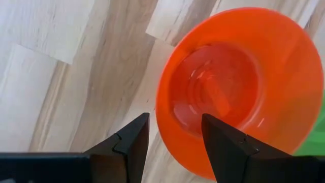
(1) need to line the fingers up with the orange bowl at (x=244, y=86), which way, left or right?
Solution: Right
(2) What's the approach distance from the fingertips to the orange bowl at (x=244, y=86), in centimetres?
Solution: About 5.6 centimetres
